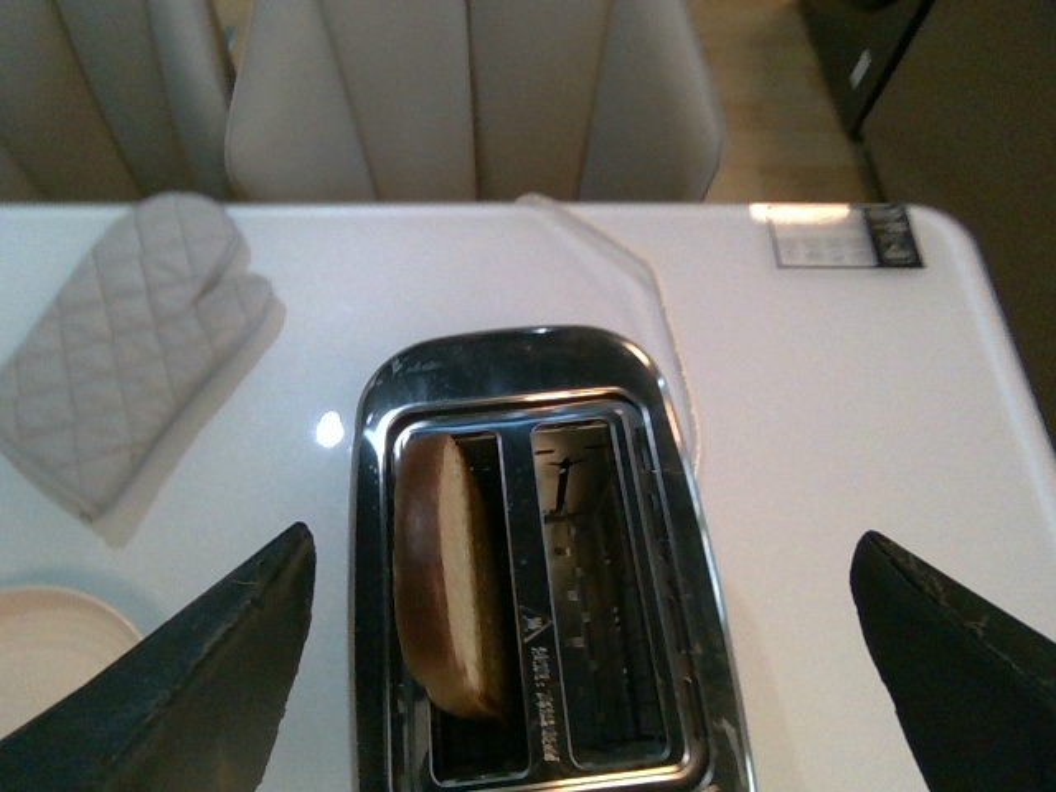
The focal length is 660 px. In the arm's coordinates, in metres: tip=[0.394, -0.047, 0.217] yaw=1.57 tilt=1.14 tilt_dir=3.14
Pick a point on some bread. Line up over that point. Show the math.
Bread: at (443, 570)
Going straight down, the gripper lands at: (544, 737)
Gap right in the image ≈ -0.035 m
Gap up in the image ≈ 0.038 m
Image right, in the arm's axes = (cos(yaw), sin(yaw)) = (cos(1.57), sin(1.57)) = (0.001, 1.000)
Image up, in the arm's axes = (-sin(yaw), cos(yaw)) = (-1.000, 0.001)
Move = gap right · image right + gap up · image up = -0.035 · (0.001, 1.000) + 0.038 · (-1.000, 0.001) = (-0.038, -0.035) m
Goal = tip + move = (0.394, -0.047) + (-0.038, -0.035) = (0.356, -0.082) m
Distance to move = √((-0.038)² + (-0.035)²) = 0.052 m
Already lined up (within 0.02 m)? 0.052 ≥ 0.02, so no
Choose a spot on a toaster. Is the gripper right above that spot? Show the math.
Toaster: at (537, 373)
Going straight down, the gripper lands at: (544, 737)
Gap right in the image ≈ -0.003 m
Gap up in the image ≈ 0.153 m
Image right, in the arm's axes = (cos(yaw), sin(yaw)) = (cos(1.57), sin(1.57)) = (0.001, 1.000)
Image up, in the arm's axes = (-sin(yaw), cos(yaw)) = (-1.000, 0.001)
Move = gap right · image right + gap up · image up = -0.003 · (0.001, 1.000) + 0.153 · (-1.000, 0.001) = (-0.153, -0.003) m
Goal = tip + move = (0.394, -0.047) + (-0.153, -0.003) = (0.241, -0.050) m
Distance to move = √((-0.153)² + (-0.003)²) = 0.153 m
Lined up (within 0.02 m)? 0.153 ≥ 0.02, so no
